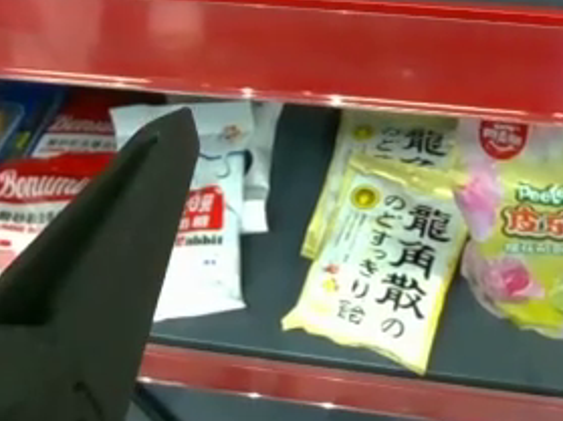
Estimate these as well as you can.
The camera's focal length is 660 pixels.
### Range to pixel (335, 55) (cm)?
Approximately 22.7 cm

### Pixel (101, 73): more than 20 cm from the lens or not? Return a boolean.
True

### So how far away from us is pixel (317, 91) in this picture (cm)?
Approximately 23.6 cm

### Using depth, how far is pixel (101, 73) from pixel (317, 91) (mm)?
Approximately 82 mm

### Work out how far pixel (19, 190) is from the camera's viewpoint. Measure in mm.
Approximately 701 mm

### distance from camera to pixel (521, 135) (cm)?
Approximately 45.1 cm

